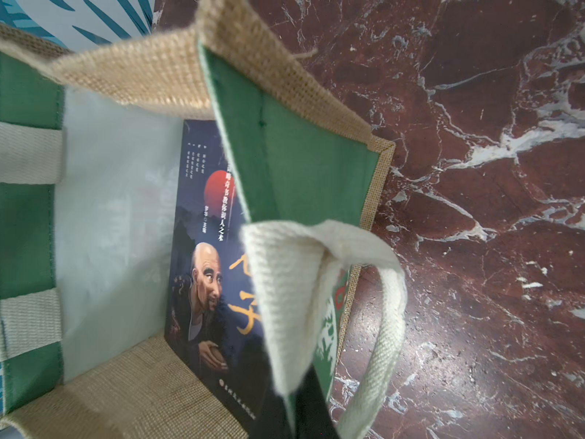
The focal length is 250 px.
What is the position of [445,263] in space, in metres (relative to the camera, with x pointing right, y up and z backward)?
(0.150, -0.040, -0.243)

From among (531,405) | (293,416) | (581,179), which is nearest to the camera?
(293,416)

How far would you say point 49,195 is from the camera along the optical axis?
181 mm

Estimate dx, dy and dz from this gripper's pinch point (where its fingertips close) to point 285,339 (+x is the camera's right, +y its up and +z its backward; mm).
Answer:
(-2, 19, 29)

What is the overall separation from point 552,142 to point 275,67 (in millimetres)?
253

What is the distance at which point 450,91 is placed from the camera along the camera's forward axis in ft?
0.758

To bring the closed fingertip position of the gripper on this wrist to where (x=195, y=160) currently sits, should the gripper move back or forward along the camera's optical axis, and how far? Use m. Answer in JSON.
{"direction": "forward", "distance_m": 0.121}

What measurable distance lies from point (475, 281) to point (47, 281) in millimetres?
364

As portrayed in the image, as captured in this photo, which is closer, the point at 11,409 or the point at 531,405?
the point at 11,409

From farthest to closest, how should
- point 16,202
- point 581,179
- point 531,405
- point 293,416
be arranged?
point 531,405 → point 581,179 → point 16,202 → point 293,416

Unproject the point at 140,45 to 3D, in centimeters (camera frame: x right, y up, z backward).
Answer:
(-4.2, 4.5, -6.8)

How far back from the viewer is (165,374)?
227 millimetres

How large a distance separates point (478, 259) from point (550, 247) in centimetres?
5.0

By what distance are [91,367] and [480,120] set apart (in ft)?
1.336

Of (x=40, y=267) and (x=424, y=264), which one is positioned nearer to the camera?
(x=40, y=267)

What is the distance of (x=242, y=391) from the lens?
192mm

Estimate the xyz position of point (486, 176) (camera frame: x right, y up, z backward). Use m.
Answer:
(0.175, 0.036, -0.223)

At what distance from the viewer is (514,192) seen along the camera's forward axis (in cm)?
21.5

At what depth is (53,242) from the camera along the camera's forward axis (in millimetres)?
190

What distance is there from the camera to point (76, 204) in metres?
0.196

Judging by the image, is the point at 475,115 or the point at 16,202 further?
the point at 475,115

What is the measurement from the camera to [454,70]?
8.99 inches

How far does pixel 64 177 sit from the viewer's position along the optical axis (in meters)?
0.185

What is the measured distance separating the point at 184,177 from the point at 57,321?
0.147m

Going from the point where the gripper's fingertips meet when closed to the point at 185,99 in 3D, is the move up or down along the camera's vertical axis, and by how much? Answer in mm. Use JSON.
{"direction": "up", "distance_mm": 90}

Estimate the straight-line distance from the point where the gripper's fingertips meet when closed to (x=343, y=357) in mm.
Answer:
239

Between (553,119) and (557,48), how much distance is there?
2.03 inches
